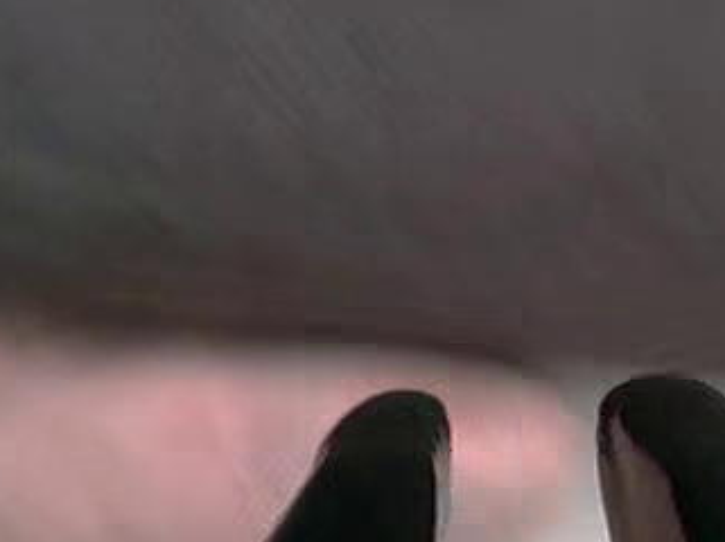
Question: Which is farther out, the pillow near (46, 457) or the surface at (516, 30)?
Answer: the pillow near (46, 457)

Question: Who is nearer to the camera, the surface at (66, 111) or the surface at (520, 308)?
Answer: the surface at (66, 111)

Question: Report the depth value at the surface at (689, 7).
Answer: roughly 23.0 cm

